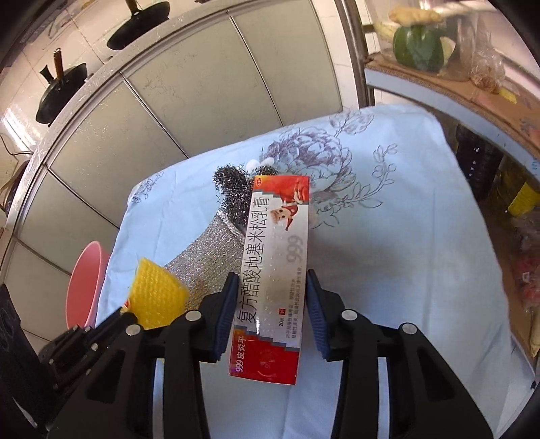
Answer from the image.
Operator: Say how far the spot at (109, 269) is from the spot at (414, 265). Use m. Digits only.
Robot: 0.412
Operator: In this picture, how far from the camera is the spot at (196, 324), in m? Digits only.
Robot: 0.073
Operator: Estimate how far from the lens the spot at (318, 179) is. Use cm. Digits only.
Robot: 21.4
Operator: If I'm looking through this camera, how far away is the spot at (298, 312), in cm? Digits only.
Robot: 10.7
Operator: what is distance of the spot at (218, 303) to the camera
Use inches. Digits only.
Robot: 3.5
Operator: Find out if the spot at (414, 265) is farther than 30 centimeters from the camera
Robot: No
